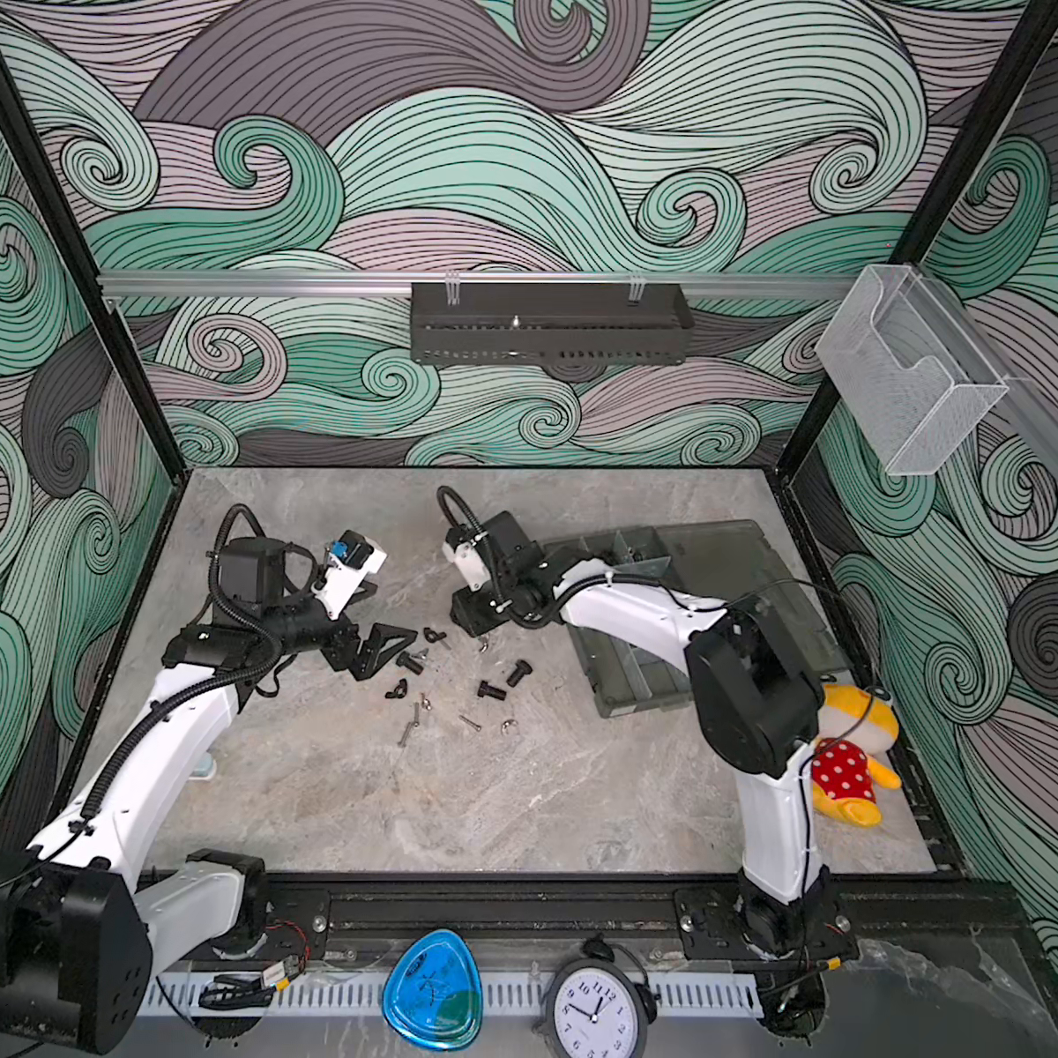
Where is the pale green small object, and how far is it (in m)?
(203, 771), 0.841 m
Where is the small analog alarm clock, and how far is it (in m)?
(603, 1003), 0.681 m
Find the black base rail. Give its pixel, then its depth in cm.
(893, 920), 76.8 cm
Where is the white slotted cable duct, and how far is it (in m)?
(520, 996), 0.710 m
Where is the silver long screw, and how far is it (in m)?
(417, 706), 0.929 m
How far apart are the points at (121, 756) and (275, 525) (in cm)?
70.6
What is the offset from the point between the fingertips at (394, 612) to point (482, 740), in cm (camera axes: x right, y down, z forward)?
11.3, 19.5, 11.1
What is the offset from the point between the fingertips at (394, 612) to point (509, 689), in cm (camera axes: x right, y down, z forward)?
15.4, 13.6, 15.6
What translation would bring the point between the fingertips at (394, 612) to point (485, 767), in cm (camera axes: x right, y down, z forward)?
11.6, 22.3, 8.5
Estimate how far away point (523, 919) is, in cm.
77.0
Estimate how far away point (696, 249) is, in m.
0.948
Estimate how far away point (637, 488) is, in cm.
121.4
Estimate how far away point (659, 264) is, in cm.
96.1
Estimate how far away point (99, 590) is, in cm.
101.5
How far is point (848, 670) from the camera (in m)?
0.974
